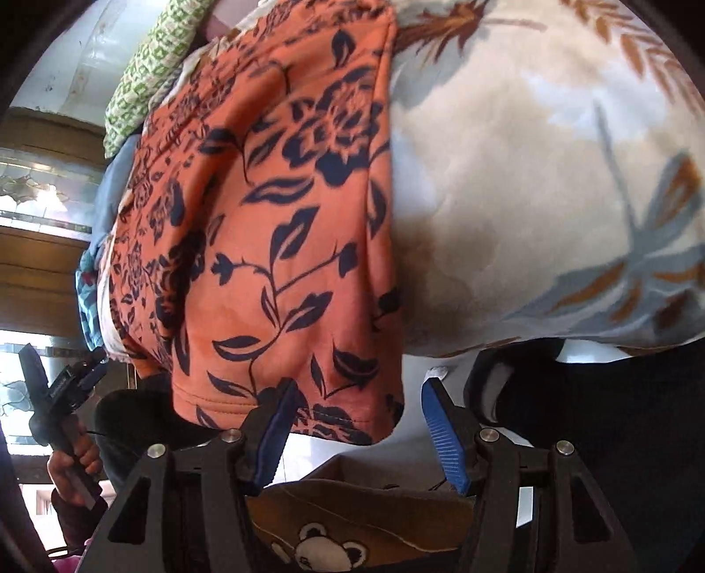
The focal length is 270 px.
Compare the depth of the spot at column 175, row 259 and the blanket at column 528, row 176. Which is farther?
the spot at column 175, row 259
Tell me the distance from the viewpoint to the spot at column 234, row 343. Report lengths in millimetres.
about 135mm
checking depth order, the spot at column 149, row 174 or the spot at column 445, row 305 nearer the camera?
the spot at column 445, row 305
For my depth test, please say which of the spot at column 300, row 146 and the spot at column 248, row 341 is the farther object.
the spot at column 248, row 341
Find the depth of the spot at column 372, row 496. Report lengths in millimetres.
about 297mm
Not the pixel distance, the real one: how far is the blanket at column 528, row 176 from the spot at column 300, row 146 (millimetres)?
about 99mm
